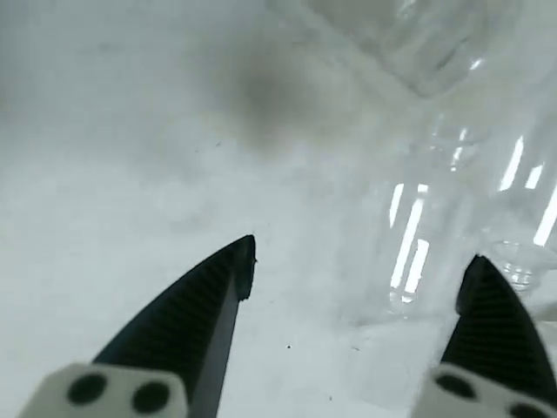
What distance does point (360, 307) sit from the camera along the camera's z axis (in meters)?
0.194

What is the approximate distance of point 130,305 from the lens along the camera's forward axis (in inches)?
6.94

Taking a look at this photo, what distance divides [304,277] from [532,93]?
12.1 centimetres

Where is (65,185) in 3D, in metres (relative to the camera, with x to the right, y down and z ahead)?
(-0.087, -0.009, 0.156)

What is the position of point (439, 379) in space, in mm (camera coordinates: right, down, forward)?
(29, 32, 74)

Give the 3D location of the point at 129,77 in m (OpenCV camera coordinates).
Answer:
(-0.056, -0.048, 0.142)

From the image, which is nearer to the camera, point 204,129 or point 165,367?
point 165,367

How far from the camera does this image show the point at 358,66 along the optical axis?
0.477 feet

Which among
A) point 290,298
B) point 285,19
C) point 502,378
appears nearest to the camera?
point 502,378

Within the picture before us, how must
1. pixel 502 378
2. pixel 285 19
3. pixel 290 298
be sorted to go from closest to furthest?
1. pixel 502 378
2. pixel 285 19
3. pixel 290 298

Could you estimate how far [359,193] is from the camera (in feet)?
0.547

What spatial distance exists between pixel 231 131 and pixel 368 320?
0.116 meters

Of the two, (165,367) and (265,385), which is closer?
(165,367)

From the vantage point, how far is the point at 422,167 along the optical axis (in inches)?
6.49

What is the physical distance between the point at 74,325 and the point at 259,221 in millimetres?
97

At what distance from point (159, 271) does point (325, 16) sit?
12.1 centimetres

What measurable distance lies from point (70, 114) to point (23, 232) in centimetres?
5.6

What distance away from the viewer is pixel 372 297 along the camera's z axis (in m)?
0.192

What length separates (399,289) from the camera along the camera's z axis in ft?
0.629

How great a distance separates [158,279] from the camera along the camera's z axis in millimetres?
173

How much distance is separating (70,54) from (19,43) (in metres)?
0.017

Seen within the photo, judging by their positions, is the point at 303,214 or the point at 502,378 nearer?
the point at 502,378

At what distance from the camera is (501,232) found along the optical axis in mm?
184
